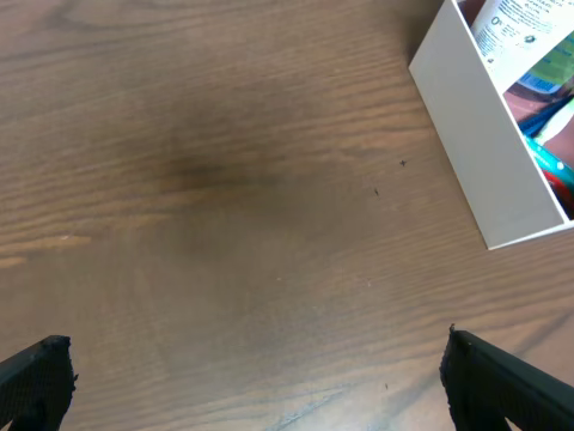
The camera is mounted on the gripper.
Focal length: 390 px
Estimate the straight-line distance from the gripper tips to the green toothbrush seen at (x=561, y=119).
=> approx 15.2 in
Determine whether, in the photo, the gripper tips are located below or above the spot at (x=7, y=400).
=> above
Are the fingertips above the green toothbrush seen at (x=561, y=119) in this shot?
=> no
